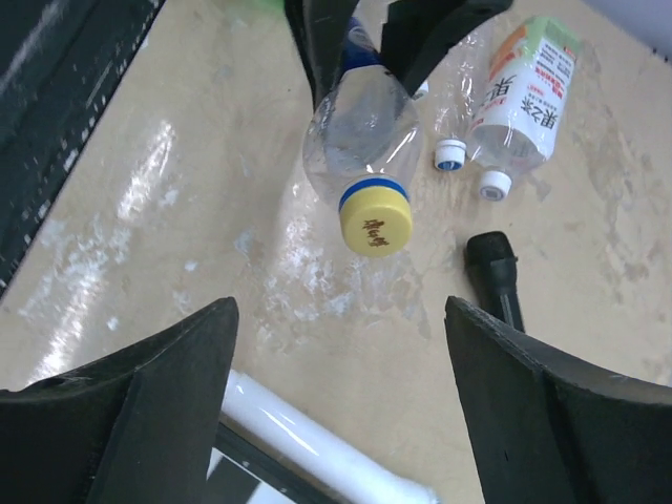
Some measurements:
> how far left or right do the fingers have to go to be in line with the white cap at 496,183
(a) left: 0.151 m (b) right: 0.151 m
(b)
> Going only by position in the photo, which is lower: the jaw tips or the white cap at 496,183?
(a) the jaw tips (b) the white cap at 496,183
(a)
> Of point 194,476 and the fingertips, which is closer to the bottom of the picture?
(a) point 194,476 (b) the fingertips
(a)
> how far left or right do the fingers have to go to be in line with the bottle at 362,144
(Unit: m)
right: 0.010 m
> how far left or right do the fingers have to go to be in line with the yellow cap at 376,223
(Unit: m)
right: 0.014 m
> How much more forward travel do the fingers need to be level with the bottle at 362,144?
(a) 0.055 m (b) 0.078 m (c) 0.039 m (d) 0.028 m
(b)
